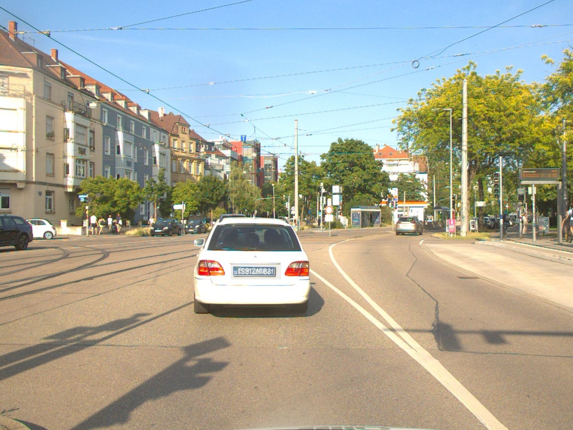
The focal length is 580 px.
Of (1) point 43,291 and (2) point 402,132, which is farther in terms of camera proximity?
(2) point 402,132

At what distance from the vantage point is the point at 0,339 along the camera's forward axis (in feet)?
24.0

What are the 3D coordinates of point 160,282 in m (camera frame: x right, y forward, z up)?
(-2.87, 13.34, -1.47)

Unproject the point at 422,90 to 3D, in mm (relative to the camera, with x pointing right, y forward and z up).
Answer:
(11931, 50142, 10389)

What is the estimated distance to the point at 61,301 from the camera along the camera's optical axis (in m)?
10.4

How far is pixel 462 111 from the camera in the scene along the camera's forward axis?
1695 inches

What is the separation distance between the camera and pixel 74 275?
15137mm

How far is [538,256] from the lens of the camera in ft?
64.5

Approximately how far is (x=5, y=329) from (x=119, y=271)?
8.10 m

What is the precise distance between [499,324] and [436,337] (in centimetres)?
143

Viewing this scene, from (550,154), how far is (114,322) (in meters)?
41.5

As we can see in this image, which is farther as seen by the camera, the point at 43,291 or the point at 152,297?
the point at 43,291

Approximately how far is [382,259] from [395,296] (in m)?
9.60

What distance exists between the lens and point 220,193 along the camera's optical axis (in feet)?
259

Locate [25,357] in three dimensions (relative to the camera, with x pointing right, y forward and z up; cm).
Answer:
(-278, 633, -145)

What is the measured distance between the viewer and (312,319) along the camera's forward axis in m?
8.42

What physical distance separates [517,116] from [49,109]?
42.0 m

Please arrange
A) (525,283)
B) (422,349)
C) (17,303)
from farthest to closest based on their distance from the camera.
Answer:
1. (525,283)
2. (17,303)
3. (422,349)

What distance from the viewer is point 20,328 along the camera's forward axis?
26.1 feet

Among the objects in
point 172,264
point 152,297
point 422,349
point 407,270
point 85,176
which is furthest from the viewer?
point 85,176

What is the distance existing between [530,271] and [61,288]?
38.1ft

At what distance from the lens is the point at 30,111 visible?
53221mm

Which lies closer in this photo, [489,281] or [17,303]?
[17,303]
